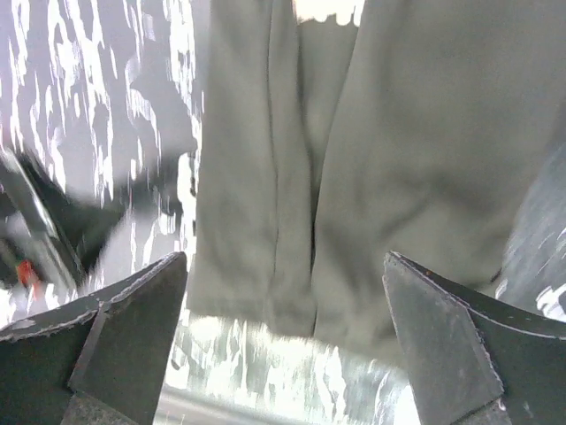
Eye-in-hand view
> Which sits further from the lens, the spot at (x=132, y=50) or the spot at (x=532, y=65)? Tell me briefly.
the spot at (x=132, y=50)
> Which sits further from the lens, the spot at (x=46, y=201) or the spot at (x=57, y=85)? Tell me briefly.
the spot at (x=57, y=85)
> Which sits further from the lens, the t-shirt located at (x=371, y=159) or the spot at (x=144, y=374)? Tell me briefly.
the t-shirt located at (x=371, y=159)
